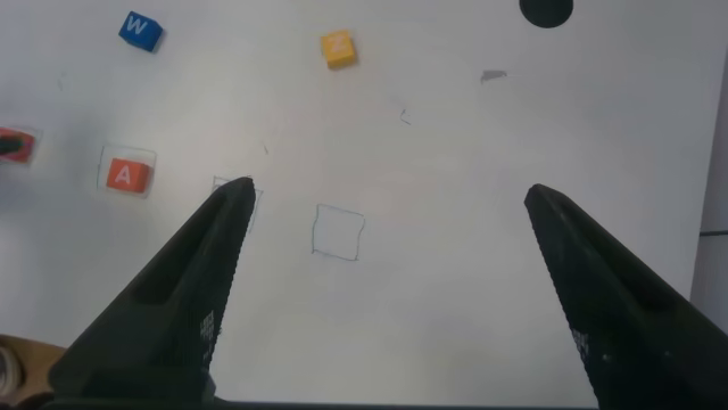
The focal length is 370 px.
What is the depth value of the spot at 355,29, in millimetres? 396 millimetres
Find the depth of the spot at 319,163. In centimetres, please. 38.2 centimetres
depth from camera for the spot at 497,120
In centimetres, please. 38.8 centimetres
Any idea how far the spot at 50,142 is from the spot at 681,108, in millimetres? 668 millimetres
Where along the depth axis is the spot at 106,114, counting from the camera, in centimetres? 38.5 centimetres
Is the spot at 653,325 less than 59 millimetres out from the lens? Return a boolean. false
